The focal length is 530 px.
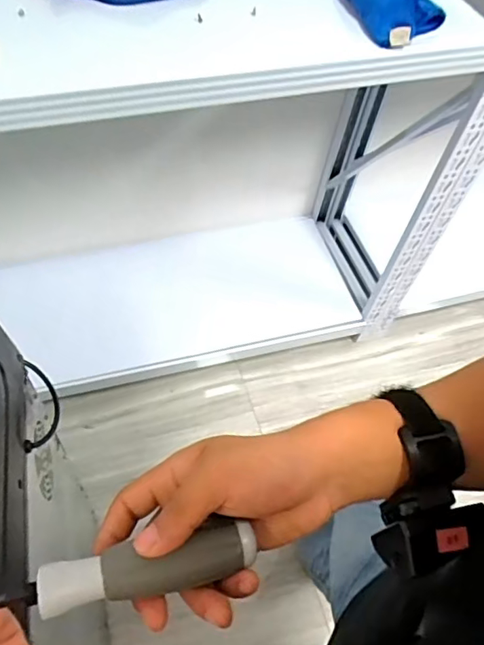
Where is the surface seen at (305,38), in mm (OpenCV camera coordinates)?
(136, -610, 1111)

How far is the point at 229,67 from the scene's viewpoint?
1.204m

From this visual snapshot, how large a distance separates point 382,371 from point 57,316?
3.133ft

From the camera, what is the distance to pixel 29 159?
45.84 inches

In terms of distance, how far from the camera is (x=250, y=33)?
1086mm

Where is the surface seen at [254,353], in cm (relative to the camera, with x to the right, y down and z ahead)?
(3.3, 8.4, 146.8)

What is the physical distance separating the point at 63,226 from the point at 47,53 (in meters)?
0.550

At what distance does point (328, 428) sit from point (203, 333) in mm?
1414

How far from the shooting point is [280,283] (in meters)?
1.651

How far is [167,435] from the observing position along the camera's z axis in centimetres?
135.2

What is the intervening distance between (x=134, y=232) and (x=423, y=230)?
790mm

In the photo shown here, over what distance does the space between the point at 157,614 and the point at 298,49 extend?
117.8 centimetres

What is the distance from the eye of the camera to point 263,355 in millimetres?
1481

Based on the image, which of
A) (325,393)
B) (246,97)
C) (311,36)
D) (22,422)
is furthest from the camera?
(325,393)

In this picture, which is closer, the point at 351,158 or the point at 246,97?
the point at 246,97

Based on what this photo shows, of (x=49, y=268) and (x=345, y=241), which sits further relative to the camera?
(x=345, y=241)

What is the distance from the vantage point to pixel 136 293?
62.31 inches

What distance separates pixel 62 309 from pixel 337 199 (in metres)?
0.879

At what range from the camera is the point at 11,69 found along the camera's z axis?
3.126ft

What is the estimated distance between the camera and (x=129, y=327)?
163.1cm

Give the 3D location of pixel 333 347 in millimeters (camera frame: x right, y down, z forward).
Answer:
(260, 70, 1525)

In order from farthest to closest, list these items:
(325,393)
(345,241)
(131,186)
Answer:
(345,241) > (325,393) > (131,186)

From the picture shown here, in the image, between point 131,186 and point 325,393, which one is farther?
point 325,393
